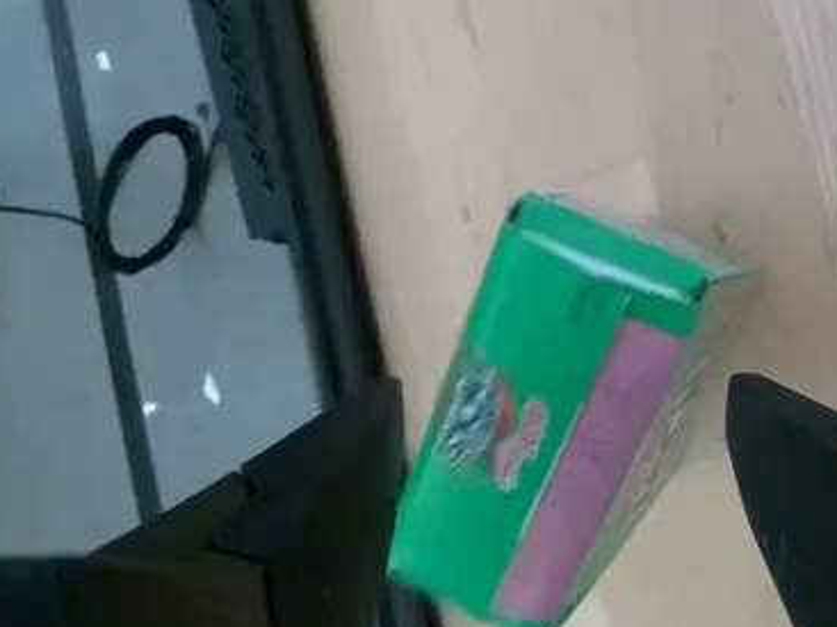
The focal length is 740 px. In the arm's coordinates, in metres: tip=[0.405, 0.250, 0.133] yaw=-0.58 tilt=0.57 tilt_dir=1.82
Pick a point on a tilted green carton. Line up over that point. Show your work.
Tilted green carton: pixel (559, 409)
Going straight down, the gripper lands at: (564, 399)
Offset right in the image ~ -0.001 m
Offset up in the image ~ -0.002 m
Image right, in the arm's axes = (cos(yaw), sin(yaw)) = (cos(-0.58), sin(-0.58)) = (0.836, -0.548)
Image up, in the arm's axes = (-sin(yaw), cos(yaw)) = (0.548, 0.836)
Move = offset right * image right + offset up * image up = -0.001 * (0.836, -0.548) + (-0.002) * (0.548, 0.836) = (-0.002, -0.001) m
New position = tip + move = (0.405, 0.250) + (-0.002, -0.001) = (0.403, 0.249) m
Distance to move = sqrt((-0.002)**2 + (-0.001)**2) = 0.002 m
Lined up already (within 0.02 m)? 0.002 < 0.02, so yes
